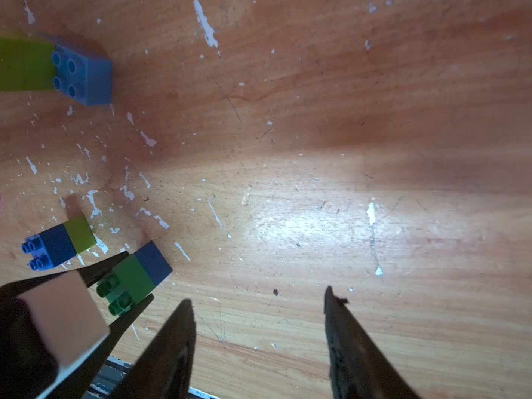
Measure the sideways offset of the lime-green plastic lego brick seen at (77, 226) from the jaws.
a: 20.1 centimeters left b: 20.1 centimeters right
a
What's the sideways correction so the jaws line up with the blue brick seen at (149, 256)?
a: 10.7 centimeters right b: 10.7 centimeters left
b
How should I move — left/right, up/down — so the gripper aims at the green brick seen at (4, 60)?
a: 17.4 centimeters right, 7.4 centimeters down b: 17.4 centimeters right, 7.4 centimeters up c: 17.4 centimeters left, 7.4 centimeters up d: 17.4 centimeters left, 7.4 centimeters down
c
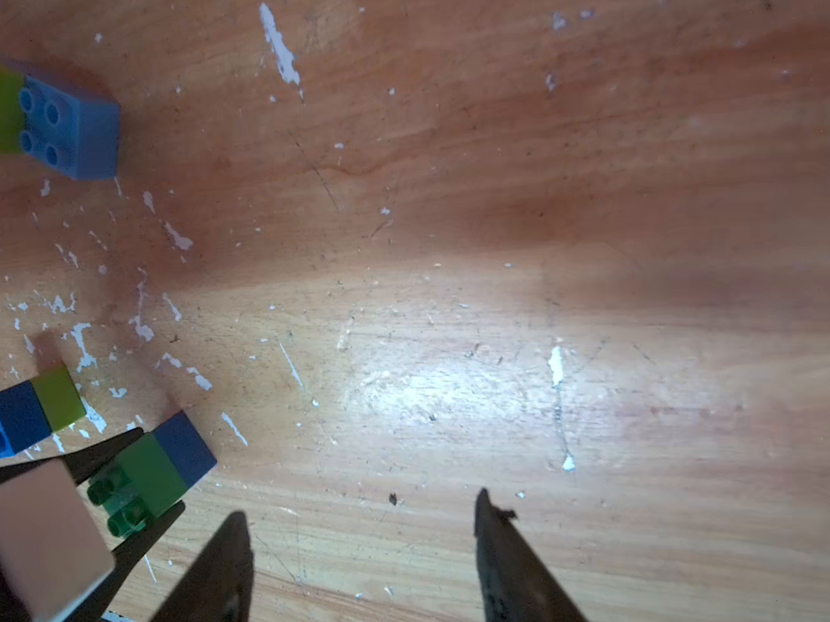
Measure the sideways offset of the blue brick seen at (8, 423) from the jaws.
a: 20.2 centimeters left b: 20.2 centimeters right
a
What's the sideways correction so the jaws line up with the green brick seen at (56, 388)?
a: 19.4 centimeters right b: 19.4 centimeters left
b
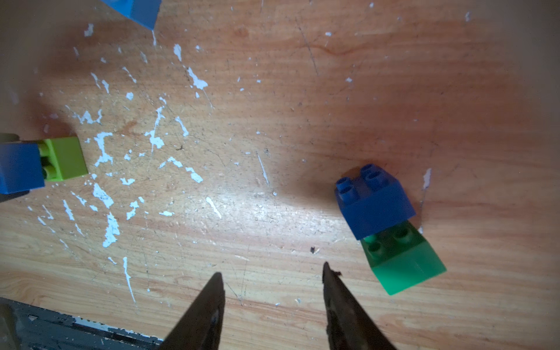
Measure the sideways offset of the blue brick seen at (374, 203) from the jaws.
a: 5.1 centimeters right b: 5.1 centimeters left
a
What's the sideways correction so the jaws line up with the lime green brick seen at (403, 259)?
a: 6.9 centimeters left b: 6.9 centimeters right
b
